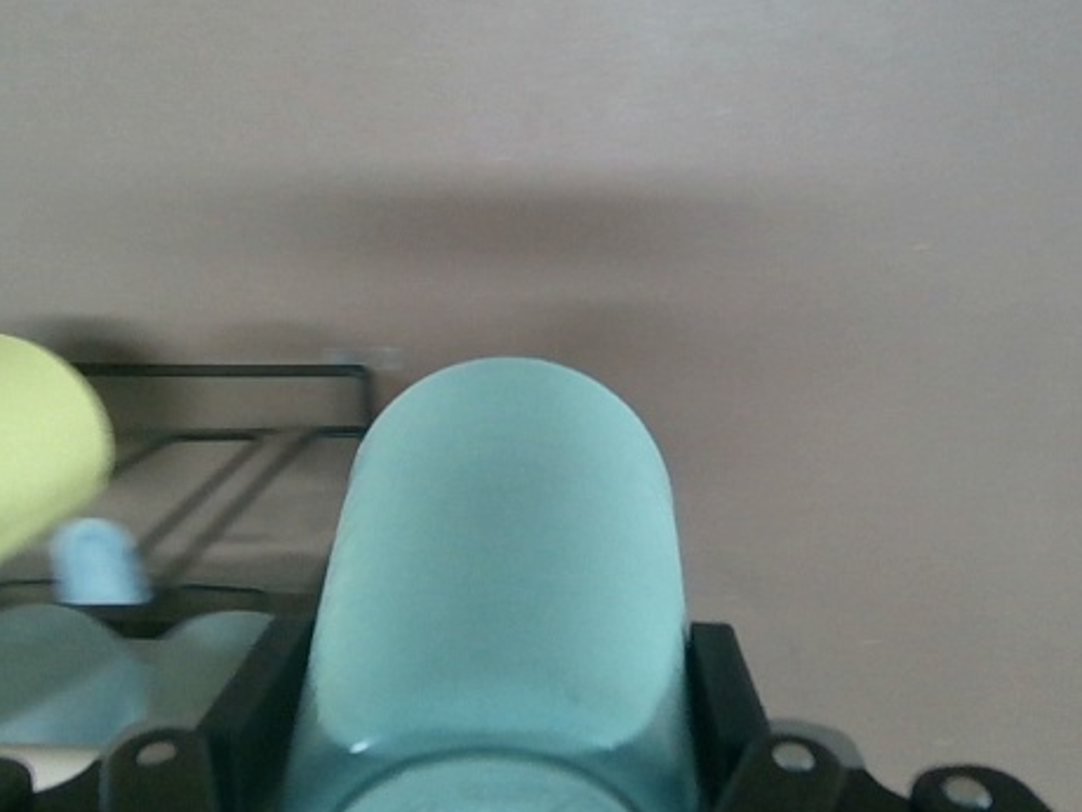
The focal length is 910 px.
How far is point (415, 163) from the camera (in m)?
0.37
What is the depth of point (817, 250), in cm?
37.1
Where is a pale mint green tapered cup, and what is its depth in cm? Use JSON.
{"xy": [492, 735], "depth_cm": 11.8}
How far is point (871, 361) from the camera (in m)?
0.38
